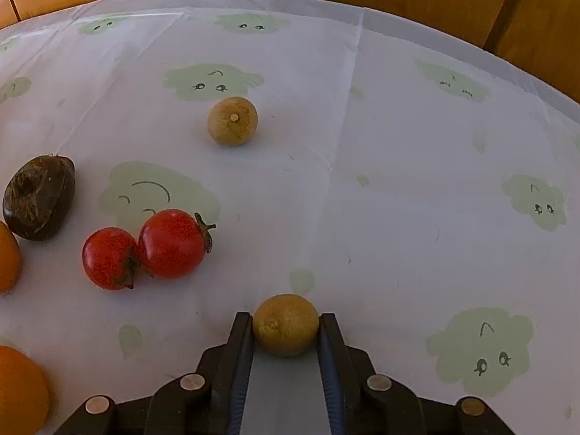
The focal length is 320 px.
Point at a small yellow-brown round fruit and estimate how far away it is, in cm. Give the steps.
Pixel: (285, 324)
Opposite edges: (252, 325), (318, 325)
Size in the image = 318 − 252 = 66 px
Real size ≈ 2.4 cm
Distance = focal length × real size ÷ size in the image = 320 × 2.4 ÷ 66 = 11.6 cm
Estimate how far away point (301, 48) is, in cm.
21.2
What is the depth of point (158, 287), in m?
0.126
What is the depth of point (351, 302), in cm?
12.9
